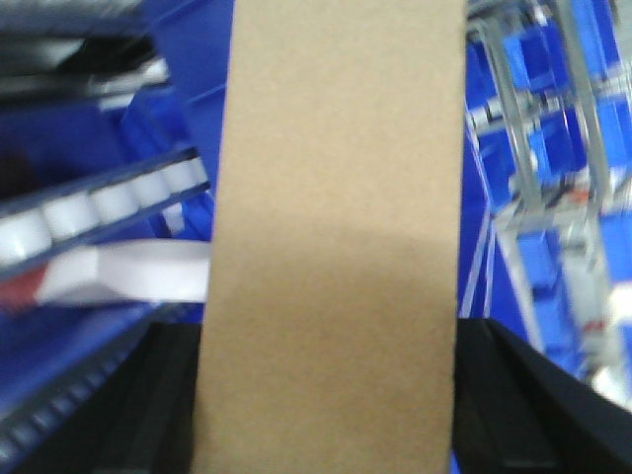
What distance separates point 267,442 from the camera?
0.094m

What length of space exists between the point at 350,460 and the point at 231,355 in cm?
3.0

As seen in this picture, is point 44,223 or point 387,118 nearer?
point 387,118

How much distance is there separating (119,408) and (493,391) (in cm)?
6.0

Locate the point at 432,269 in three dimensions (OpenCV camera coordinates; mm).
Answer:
(23, 10, 98)

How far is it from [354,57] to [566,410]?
0.072m

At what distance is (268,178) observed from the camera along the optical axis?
9.4 centimetres

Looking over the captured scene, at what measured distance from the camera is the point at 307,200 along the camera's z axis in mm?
90

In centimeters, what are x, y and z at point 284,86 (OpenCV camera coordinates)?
(-0.6, -2.7, 9.9)

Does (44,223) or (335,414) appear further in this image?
(44,223)

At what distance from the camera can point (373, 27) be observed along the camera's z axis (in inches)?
4.07

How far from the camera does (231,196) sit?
97 millimetres

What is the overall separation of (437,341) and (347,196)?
34 millimetres

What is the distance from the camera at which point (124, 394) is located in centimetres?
8.2

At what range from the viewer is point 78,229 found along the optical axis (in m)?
0.359

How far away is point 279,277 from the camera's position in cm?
9.2

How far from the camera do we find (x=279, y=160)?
0.308ft

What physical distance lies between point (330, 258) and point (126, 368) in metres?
0.042

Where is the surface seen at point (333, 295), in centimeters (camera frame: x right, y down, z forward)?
(0.3, 1.4, 9.1)

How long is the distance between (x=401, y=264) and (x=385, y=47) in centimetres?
4.5
